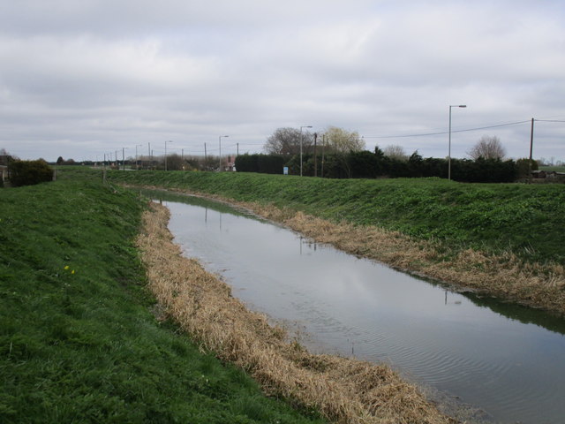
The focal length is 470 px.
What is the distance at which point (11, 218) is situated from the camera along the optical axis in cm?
1092

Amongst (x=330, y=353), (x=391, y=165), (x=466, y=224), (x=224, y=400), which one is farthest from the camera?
(x=391, y=165)

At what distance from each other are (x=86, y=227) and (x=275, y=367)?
32.0ft

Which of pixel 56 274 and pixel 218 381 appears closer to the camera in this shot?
pixel 218 381

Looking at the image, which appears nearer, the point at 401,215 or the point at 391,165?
the point at 401,215

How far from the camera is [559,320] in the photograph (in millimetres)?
11375

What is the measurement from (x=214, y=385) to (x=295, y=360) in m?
2.55

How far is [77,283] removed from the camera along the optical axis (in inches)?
322

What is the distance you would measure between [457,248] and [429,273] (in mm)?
1896

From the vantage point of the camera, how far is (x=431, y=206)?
880 inches

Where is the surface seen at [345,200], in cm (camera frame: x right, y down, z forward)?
(416, -73, 3073)

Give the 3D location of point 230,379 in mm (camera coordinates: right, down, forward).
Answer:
(-715, 2316, 6457)

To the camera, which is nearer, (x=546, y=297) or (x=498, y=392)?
(x=498, y=392)

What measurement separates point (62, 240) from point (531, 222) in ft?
49.6

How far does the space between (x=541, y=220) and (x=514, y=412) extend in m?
11.0

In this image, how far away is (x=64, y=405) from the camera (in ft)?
14.1

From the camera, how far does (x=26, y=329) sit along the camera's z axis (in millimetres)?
5418

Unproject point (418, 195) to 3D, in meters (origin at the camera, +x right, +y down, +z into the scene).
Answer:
(7.26, -0.87, 24.84)

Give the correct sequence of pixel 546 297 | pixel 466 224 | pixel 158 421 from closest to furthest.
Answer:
pixel 158 421 → pixel 546 297 → pixel 466 224

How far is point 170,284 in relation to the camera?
10930 millimetres

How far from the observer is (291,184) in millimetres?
42906

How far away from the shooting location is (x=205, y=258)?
736 inches

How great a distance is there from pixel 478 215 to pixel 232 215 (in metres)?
20.1
